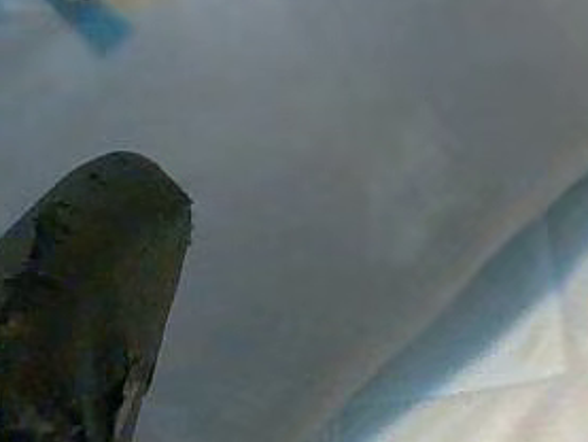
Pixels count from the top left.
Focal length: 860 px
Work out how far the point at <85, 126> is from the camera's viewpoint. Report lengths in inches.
10.4

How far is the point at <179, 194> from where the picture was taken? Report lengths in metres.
0.103

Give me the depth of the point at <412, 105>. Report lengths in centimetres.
28.4

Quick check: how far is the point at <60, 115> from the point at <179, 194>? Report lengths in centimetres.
17.1

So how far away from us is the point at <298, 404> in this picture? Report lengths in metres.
0.302

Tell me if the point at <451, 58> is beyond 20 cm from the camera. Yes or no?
yes

